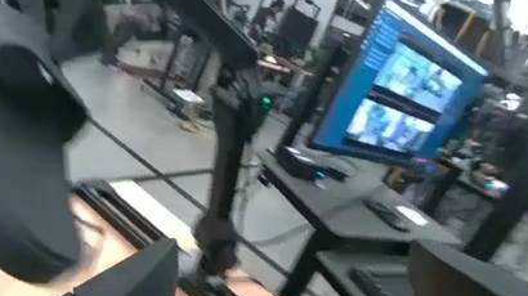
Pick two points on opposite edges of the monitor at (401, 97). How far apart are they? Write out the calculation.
Real size: about 39.6 cm
Opposite edges: (368, 159), (437, 34)
Apparent size = sqrt((437 - 368)^2 + (159 - 34)^2) = 143 px
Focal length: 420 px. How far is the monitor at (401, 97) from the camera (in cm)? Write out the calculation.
Depth = focal length * real size / apparent size = 420 * 39.6 / 143 = 116.3 cm
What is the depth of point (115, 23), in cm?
37.4
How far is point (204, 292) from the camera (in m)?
0.802
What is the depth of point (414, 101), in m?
1.251
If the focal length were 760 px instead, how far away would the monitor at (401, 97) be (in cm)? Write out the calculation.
Depth = focal length * real size / apparent size = 760 * 39.6 / 143 = 210.5 cm
